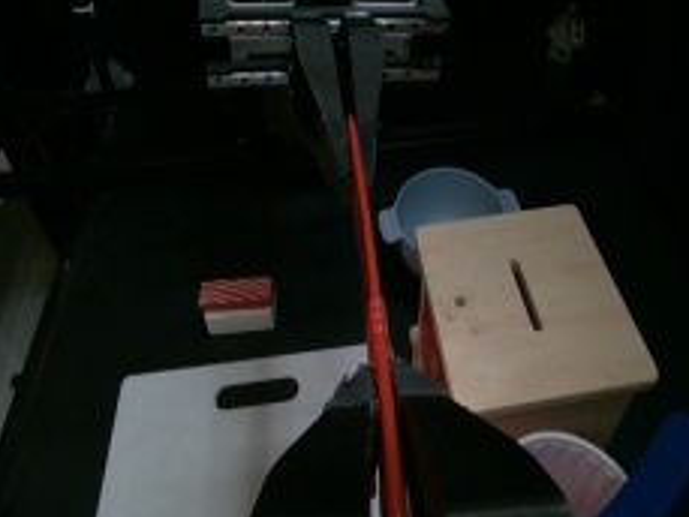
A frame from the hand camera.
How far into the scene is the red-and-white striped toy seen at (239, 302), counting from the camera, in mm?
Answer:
about 493 mm
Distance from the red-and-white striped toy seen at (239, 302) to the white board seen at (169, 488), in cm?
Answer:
about 15.5 cm
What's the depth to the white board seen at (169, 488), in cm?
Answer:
about 41.4 cm
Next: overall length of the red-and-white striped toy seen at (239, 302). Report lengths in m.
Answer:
about 0.075 m
